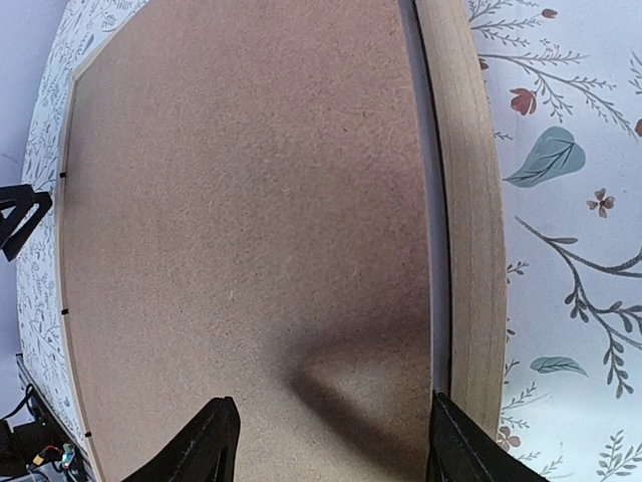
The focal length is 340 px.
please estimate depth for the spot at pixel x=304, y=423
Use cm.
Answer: 12.1 centimetres
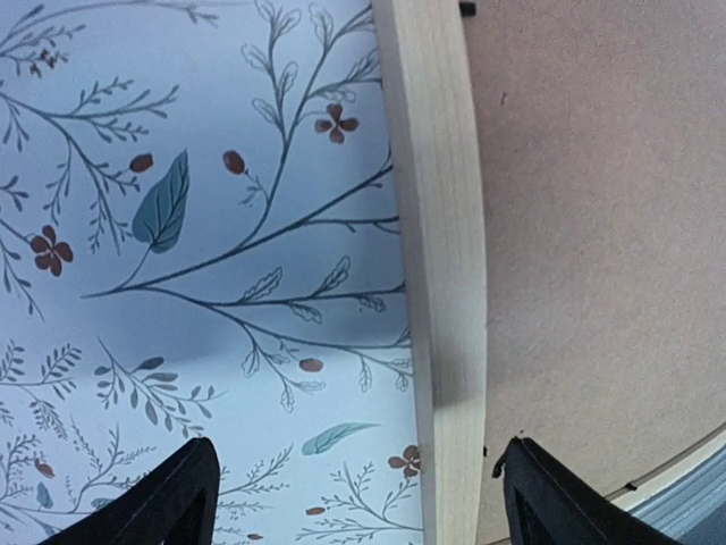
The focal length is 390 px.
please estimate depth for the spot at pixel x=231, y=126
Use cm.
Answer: 10.7 centimetres
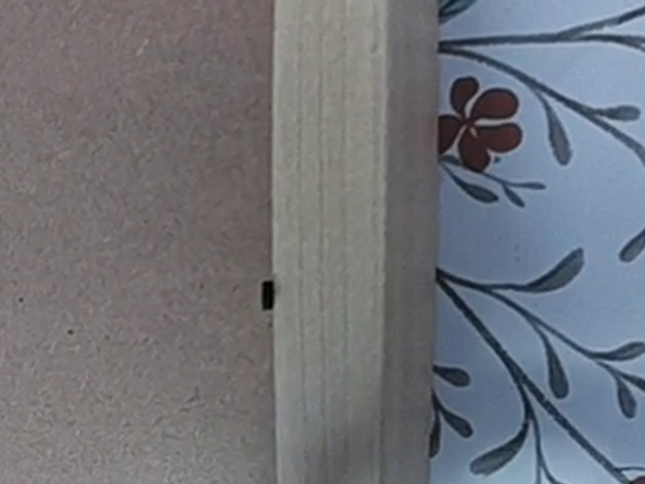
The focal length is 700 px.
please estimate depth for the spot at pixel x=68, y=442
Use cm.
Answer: 14.3 centimetres
